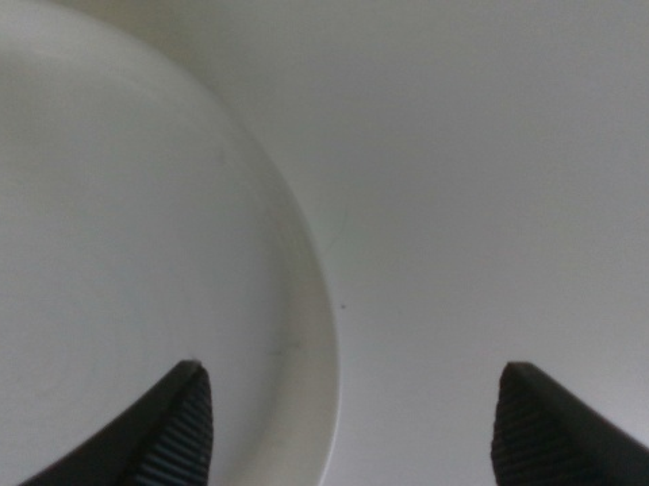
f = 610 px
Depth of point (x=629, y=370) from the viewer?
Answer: Approximately 18.7 centimetres
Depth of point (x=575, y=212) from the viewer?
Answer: Approximately 17.5 centimetres
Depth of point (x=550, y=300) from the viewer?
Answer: Approximately 18.1 centimetres
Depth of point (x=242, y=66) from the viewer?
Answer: Approximately 16.7 centimetres
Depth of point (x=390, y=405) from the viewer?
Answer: Approximately 18.4 centimetres
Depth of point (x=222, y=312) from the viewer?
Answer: Approximately 17.8 centimetres
